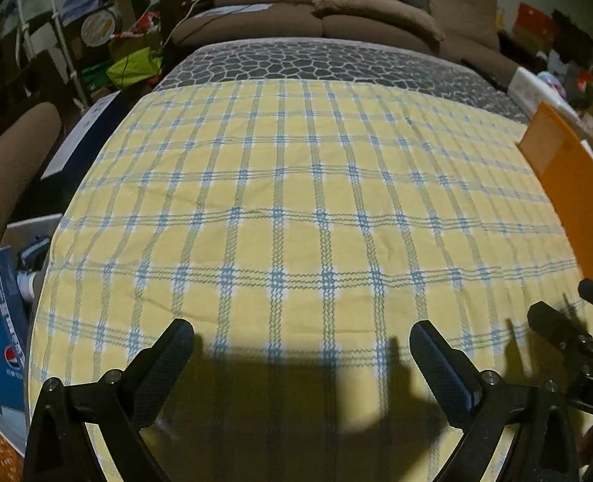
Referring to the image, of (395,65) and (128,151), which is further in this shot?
(395,65)

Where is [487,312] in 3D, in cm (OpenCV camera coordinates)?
(12.8, 4.7, 13.4)

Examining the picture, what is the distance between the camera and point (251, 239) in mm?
160

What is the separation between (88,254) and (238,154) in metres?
0.15

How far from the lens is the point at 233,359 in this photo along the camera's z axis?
0.402 ft

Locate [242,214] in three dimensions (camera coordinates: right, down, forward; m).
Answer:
(-0.036, -0.018, 0.171)

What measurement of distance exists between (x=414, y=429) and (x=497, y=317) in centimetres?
9.5

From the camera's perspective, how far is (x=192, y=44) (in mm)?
734

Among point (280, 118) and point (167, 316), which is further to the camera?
point (280, 118)

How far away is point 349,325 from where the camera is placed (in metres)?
0.13

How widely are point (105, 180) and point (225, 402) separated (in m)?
0.22

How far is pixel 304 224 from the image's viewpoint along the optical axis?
16.7 cm

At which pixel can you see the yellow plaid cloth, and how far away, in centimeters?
[304,195], 18.2 centimeters

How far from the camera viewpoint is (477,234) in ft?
0.55

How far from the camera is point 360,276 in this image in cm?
14.9

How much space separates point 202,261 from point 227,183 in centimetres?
6.8

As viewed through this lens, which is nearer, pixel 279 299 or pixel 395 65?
pixel 279 299

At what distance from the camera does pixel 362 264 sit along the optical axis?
15.3cm
